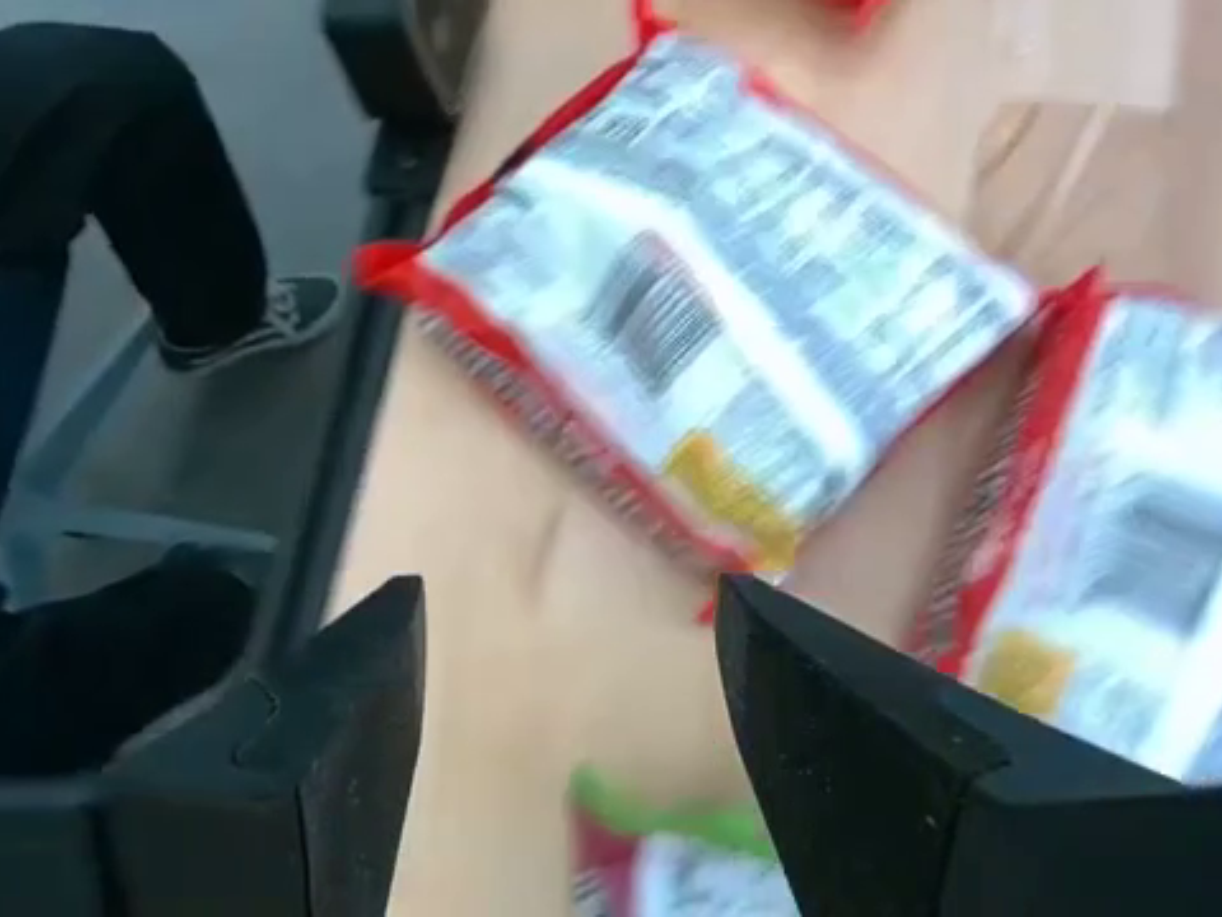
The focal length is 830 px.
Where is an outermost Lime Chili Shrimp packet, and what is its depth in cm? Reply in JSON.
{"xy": [709, 304], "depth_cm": 18.3}
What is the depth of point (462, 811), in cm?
21.0
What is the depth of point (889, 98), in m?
0.23
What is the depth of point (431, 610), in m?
0.22
